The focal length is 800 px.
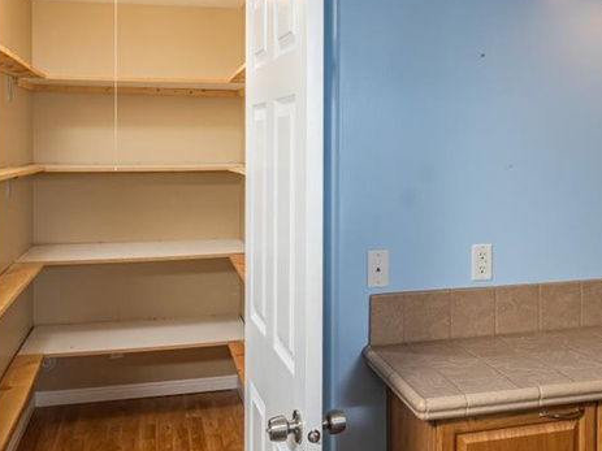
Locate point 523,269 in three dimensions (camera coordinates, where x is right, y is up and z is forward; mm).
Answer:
(740, -147, 2589)

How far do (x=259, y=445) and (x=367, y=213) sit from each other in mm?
759

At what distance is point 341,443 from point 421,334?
16.6 inches

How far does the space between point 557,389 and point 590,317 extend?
0.72m

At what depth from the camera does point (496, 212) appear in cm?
256

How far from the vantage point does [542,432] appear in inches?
79.6

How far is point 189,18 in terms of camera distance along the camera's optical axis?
4.94m

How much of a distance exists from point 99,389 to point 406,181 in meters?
3.27

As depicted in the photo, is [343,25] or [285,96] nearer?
[285,96]

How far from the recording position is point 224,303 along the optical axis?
201 inches

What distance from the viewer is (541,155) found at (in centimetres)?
260

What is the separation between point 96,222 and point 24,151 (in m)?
0.64

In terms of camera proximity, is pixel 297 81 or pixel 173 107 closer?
pixel 297 81

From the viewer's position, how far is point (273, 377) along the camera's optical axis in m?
1.99

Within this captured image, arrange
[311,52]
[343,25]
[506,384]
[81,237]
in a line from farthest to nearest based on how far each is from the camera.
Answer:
[81,237], [343,25], [506,384], [311,52]

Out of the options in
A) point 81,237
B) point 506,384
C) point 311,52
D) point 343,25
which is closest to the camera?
point 311,52

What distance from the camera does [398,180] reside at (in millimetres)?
2471

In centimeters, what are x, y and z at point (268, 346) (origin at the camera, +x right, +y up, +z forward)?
(-8, -32, 207)

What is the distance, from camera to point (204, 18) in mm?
4964

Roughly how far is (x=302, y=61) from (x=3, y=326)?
2.85 metres

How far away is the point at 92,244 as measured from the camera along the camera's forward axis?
484 centimetres

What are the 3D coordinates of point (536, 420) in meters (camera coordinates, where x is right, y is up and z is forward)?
(0.62, -0.51, 2.02)

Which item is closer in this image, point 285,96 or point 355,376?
point 285,96
